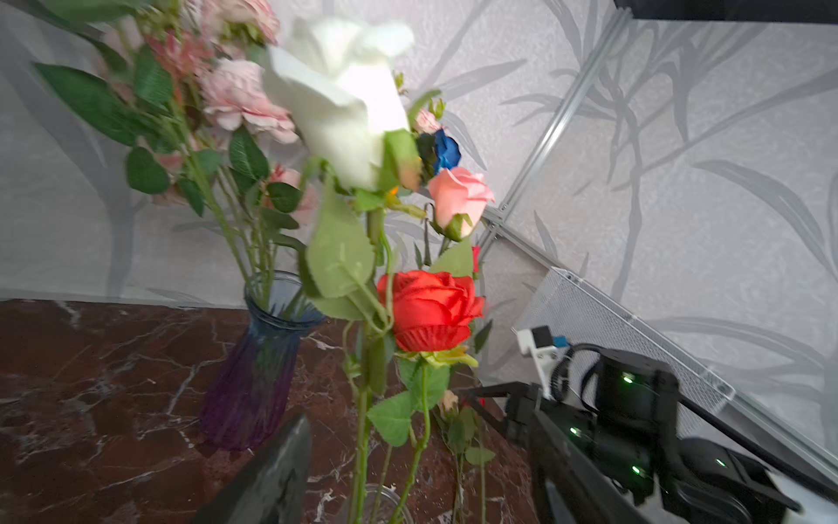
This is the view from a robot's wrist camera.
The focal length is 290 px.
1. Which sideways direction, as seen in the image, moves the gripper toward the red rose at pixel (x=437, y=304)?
right
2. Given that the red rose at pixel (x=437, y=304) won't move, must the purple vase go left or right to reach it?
right
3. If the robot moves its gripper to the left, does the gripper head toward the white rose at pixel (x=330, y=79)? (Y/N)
Y.
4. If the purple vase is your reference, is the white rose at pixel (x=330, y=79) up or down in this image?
up
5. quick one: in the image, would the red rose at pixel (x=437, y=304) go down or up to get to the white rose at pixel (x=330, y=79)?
up
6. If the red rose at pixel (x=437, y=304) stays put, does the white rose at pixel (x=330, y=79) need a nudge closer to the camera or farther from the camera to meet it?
farther
